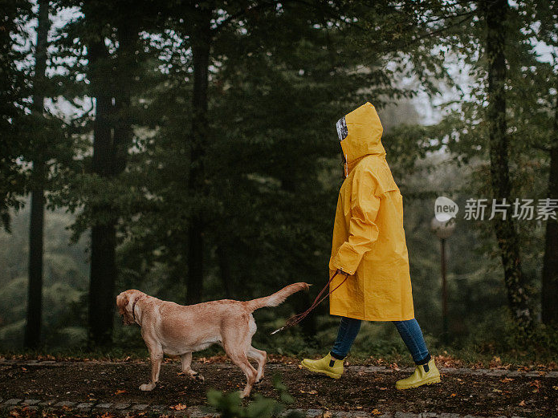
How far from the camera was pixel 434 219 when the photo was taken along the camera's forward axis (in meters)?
11.1

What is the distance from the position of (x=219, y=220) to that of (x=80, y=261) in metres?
21.5

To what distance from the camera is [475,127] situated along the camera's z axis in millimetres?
8224

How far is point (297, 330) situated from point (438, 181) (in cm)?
1105

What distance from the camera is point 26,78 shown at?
355 inches

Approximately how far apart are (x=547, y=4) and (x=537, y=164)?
2921 millimetres

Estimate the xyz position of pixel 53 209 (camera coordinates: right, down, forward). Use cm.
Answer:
(-396, 1, 922)

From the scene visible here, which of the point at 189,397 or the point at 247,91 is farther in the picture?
the point at 247,91

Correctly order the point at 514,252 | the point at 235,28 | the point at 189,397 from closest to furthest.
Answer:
the point at 189,397, the point at 514,252, the point at 235,28

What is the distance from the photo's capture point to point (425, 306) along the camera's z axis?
20.1 meters

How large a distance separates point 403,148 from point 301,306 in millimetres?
5715

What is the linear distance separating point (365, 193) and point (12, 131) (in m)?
6.97

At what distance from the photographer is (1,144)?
8.64m

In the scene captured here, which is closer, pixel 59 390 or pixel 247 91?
pixel 59 390

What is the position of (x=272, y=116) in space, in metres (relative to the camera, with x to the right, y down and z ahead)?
(-0.13, -1.86, 10.48)

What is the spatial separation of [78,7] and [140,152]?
3132mm

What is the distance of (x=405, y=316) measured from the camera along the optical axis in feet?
14.1

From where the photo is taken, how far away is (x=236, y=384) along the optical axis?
471 cm

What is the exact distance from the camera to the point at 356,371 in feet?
16.9

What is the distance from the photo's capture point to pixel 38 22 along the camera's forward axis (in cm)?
1049

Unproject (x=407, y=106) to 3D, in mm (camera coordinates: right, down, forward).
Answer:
(5866, -4691, 23569)

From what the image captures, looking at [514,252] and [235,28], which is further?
[235,28]

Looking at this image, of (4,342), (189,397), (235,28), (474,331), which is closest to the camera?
(189,397)
